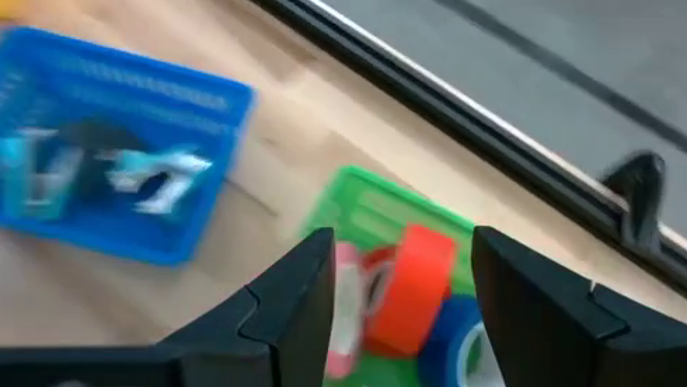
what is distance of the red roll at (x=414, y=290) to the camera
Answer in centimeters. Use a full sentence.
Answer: From the viewpoint of this photo, the red roll at (x=414, y=290) is 21 cm away.
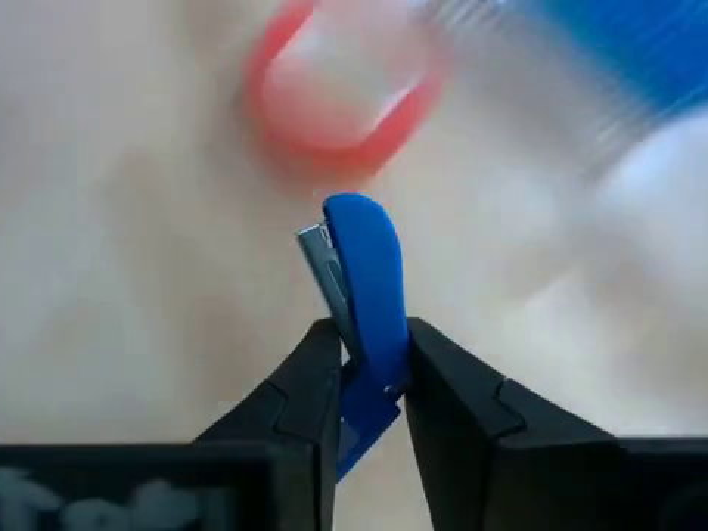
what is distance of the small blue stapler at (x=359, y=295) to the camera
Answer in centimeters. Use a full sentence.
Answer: From the viewpoint of this photo, the small blue stapler at (x=359, y=295) is 9 cm away.
